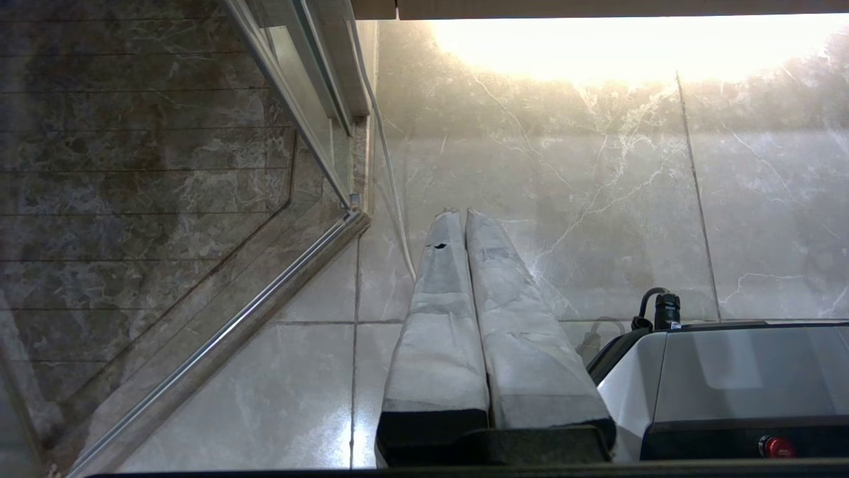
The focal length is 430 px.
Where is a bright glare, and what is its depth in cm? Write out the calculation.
Position in the image: (723, 48)
Edges: (450, 52), (823, 47)
Size in the image = √((823 − 450)² + (52 − 47)²) = 373 px
Physical size ≈ 70.1 cm
Depth = focal length × physical size / size in the image = 430 × 70.1 / 373 = 80.8 cm
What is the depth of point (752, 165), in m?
0.738
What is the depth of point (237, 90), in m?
0.763
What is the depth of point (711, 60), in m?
0.792
